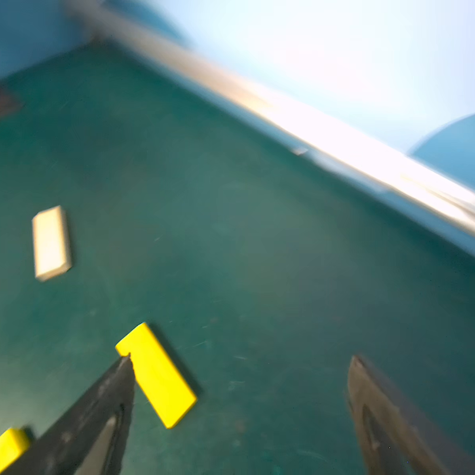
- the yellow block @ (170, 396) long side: 3.8 inches
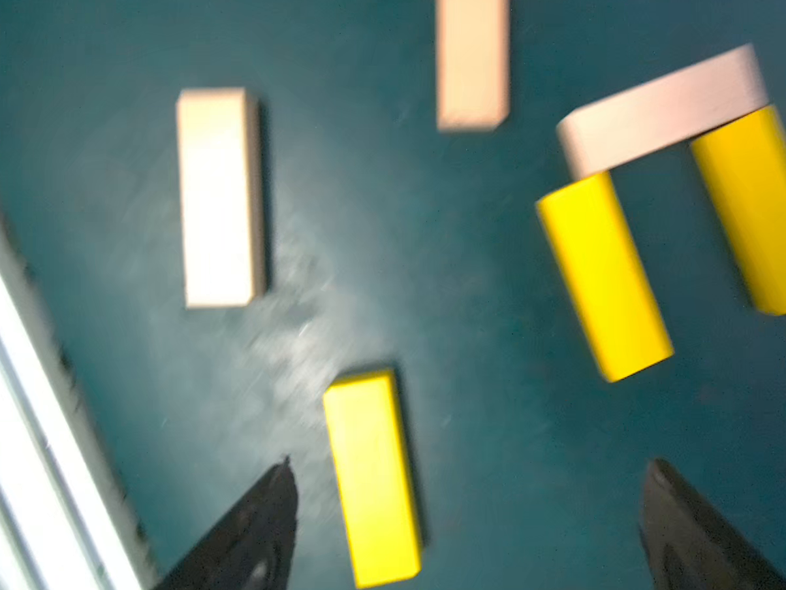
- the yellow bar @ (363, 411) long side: 3.7 inches
